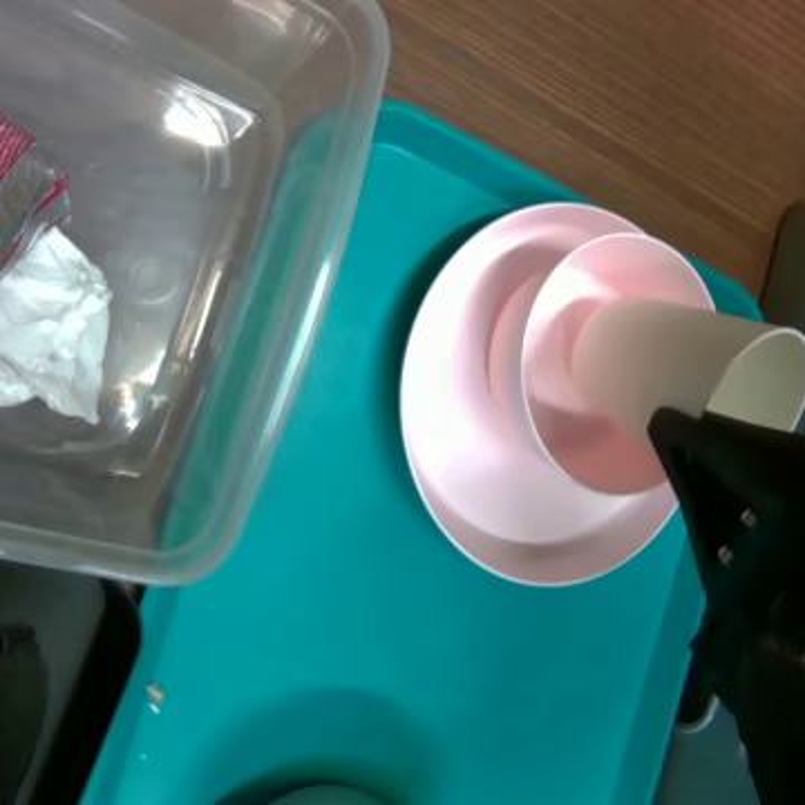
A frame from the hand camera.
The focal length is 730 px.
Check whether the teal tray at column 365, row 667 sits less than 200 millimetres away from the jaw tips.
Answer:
No
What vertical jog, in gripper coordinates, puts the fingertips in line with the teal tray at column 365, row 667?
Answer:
191 millimetres down
